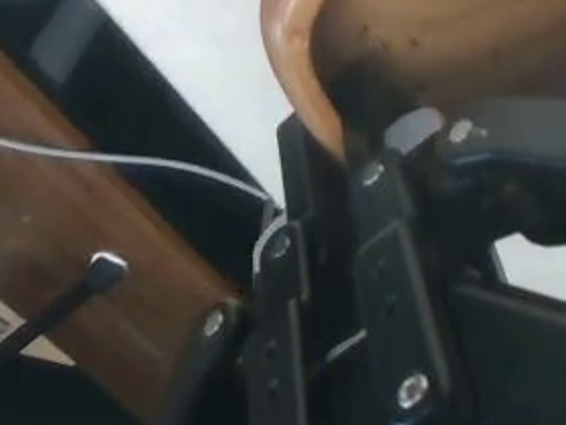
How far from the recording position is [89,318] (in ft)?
3.911

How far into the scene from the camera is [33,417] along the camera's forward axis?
1.458 m

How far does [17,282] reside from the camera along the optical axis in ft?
3.931

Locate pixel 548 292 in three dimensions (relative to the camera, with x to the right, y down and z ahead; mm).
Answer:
(140, 43, 662)

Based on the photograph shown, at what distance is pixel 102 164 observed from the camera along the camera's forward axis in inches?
34.47

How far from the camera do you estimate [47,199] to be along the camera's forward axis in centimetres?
96.9

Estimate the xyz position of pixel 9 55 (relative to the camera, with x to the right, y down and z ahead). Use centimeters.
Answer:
(-18.0, -10.3, 80.9)

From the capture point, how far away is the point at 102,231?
97.7 centimetres

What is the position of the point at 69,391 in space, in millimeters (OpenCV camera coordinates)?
(-258, 217, 1466)

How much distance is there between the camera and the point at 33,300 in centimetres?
122.0

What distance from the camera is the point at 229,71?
0.619 metres

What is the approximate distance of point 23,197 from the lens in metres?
0.991
